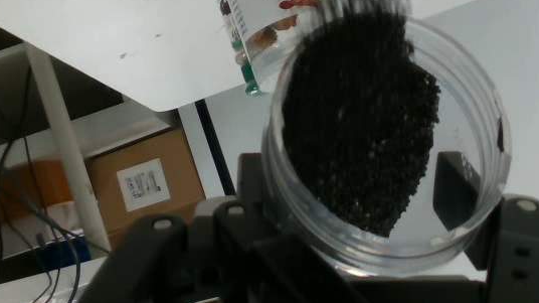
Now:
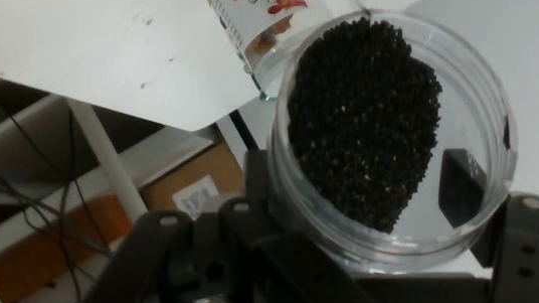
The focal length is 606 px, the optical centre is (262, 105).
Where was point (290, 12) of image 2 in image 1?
[300, 10]
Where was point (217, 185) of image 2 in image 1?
[165, 170]
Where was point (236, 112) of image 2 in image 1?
[203, 101]
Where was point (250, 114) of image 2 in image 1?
[216, 106]
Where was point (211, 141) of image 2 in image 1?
[168, 125]
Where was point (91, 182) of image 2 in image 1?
[39, 143]
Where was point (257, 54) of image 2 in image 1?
[258, 47]
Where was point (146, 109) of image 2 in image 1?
[119, 79]
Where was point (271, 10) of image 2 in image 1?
[282, 5]
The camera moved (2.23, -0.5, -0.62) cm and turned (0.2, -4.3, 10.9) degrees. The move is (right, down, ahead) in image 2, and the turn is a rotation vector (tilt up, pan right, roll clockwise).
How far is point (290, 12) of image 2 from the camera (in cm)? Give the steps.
In image 1: (300, 10)
Lens distortion: small
Corrected for the turn = (300, 10) rotated by (-0.2, 4.3, -10.9) degrees = (327, 2)
Disparity in x = 327 - 290 = 37 px
Pixels from centre = 327 - 262 = 65 px
Depth = (focal length * move right - pixels from centre * move ahead) / disparity = (606 * 2.23 - 65 * (-0.62)) / 37 = (1351.38 - (-40.3)) / 37 = 1391.68 / 37 = 37.6 cm
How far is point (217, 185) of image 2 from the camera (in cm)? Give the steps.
In image 1: (165, 170)
Lens distortion: small
Corrected for the turn = (165, 170) rotated by (-0.2, 4.3, -10.9) degrees = (225, 184)
Disparity in x = 225 - 217 = 8 px, too small to triangulate
Depth ~ 137.4 cm
